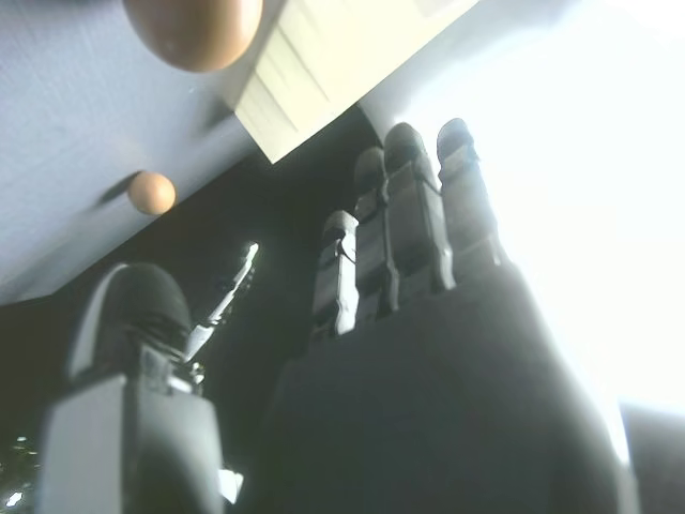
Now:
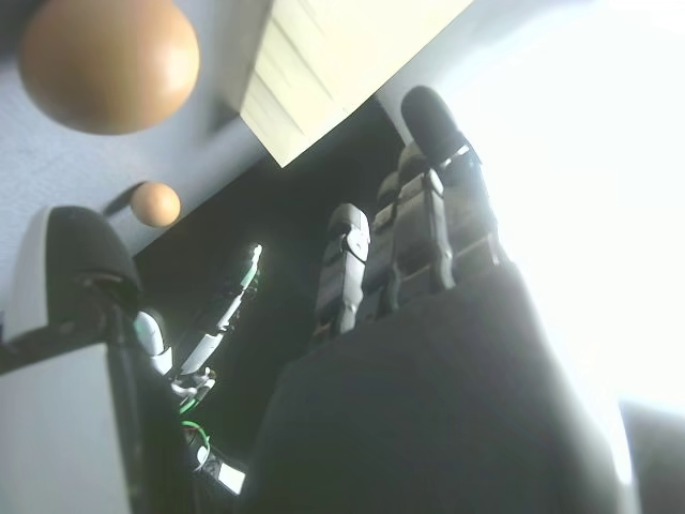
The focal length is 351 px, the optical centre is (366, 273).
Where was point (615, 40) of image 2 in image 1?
[574, 61]
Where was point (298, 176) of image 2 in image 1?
[281, 176]
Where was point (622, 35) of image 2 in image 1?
[580, 57]
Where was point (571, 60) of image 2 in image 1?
[536, 77]
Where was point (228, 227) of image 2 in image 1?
[210, 225]
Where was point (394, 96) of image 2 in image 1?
[376, 104]
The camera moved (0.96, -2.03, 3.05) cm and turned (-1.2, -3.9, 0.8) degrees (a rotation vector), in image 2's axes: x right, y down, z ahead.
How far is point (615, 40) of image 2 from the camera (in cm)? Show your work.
In image 1: (574, 61)
Lens distortion: small
Corrected for the turn = (574, 61) rotated by (1.2, 3.9, -0.8) degrees = (608, 38)
Parallax in x = 608 − 615 = -7 px, too small to triangulate
Depth ≈ 37.4 cm
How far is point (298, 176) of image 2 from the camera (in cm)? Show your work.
In image 1: (281, 176)
Lens distortion: small
Corrected for the turn = (281, 176) rotated by (1.2, 3.9, -0.8) degrees = (304, 170)
Parallax in x = 304 − 298 = 6 px, too small to triangulate
Depth ≈ 85.0 cm
